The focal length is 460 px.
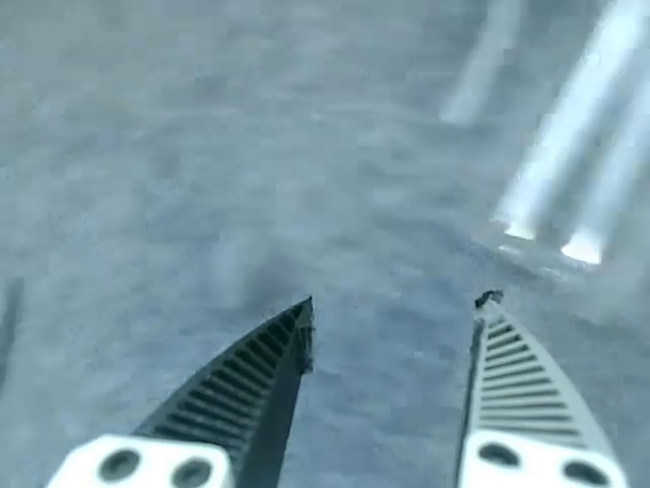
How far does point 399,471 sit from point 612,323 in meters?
0.07

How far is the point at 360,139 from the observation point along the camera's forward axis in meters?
0.15

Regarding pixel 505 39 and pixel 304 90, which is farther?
pixel 304 90

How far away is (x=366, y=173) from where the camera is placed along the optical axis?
0.14 metres

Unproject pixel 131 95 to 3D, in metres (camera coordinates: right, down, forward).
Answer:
(-0.076, -0.058, 0.181)

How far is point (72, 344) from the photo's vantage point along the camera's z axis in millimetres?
180

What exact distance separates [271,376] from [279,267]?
2.22 inches

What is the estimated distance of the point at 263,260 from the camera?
0.504ft

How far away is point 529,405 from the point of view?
0.09 m

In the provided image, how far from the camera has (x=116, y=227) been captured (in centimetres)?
17.8

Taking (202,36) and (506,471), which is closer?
(506,471)

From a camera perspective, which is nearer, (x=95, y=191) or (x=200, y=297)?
(x=200, y=297)

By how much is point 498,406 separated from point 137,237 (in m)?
0.14

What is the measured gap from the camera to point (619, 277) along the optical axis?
0.12 m

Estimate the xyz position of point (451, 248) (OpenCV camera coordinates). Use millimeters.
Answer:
(37, 2, 134)

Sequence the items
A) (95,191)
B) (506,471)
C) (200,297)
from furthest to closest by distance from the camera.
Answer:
(95,191) → (200,297) → (506,471)

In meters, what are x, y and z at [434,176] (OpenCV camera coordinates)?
(0.033, -0.020, 0.137)

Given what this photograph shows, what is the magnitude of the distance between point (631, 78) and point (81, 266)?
195 mm

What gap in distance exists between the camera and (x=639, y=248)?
117 mm

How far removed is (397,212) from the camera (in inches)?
5.51

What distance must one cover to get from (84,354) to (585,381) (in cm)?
17.0

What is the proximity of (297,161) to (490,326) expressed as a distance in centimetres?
8.1

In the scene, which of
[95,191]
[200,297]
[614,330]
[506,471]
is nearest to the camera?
[506,471]
